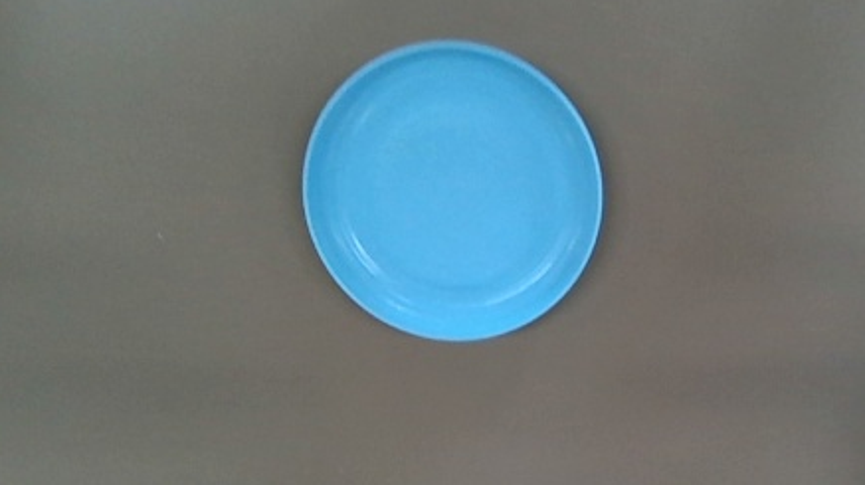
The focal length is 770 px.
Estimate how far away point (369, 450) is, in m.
0.601
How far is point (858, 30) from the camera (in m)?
0.499
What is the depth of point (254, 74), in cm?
50.6
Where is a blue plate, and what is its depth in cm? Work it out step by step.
Position in the image: (450, 163)
Opposite edges: (303, 191), (600, 191)
Apparent size = 600 - 303 = 297 px
Actual size ≈ 20.1 cm
Depth = focal length * actual size / apparent size = 770 * 20.1 / 297 = 52.1 cm
